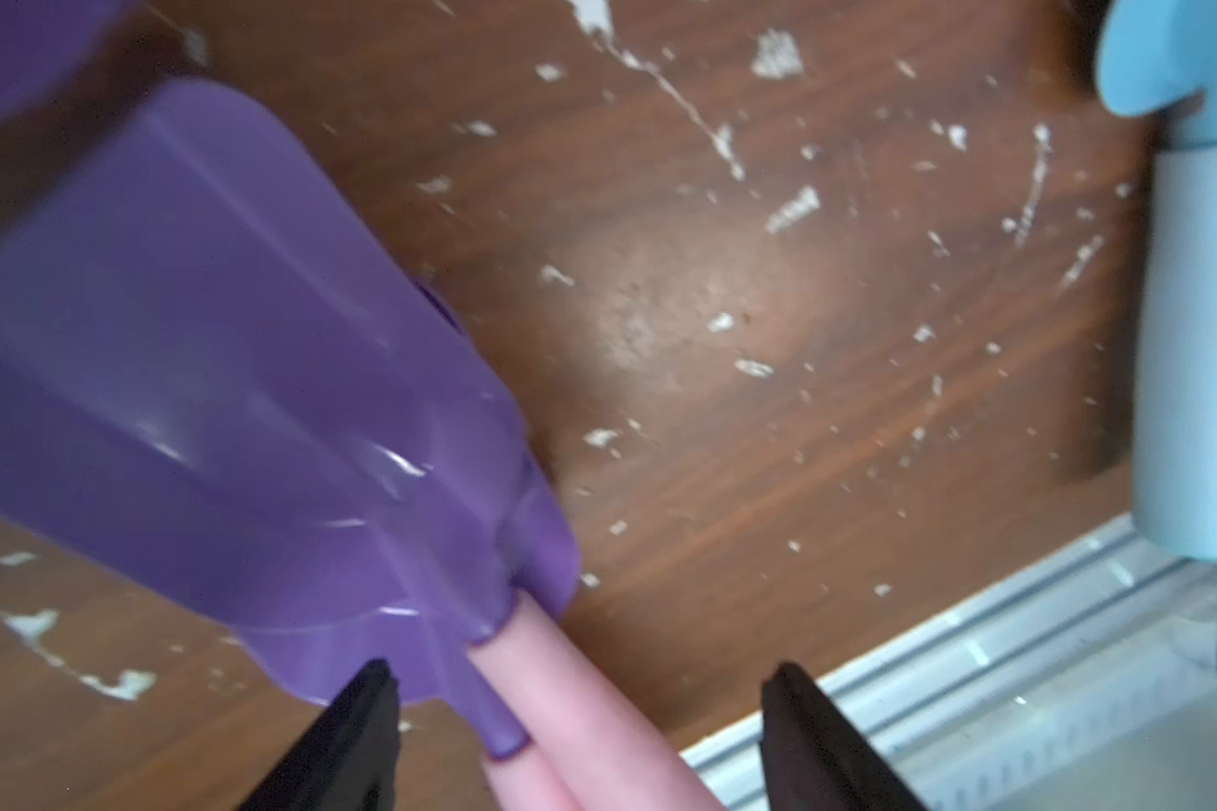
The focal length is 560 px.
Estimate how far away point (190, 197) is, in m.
0.092
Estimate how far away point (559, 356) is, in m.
0.122
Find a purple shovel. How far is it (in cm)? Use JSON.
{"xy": [183, 380], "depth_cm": 10.2}
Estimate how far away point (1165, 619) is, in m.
0.226
